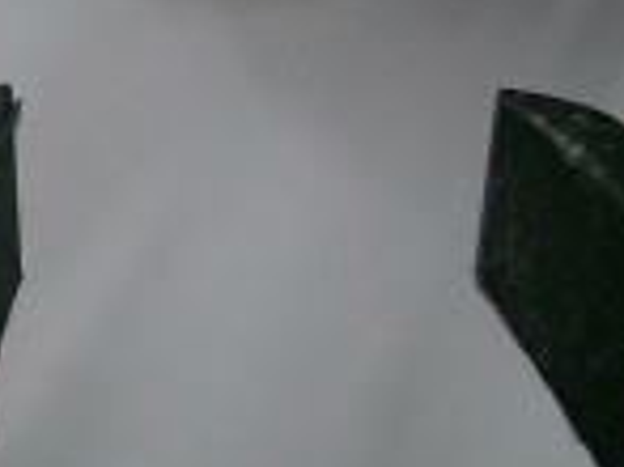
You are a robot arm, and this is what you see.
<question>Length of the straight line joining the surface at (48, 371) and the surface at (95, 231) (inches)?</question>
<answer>Best guess: 1.2 in.</answer>
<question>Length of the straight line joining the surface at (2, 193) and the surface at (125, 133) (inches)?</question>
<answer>Best guess: 3.8 in.</answer>
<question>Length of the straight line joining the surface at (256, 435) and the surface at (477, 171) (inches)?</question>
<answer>Best guess: 3.4 in.</answer>
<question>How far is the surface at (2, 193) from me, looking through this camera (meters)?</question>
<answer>Looks like 0.097 m.</answer>
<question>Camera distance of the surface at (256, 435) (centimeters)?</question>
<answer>Looks like 18.0 cm.</answer>
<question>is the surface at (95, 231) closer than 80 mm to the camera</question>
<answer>Nope.</answer>
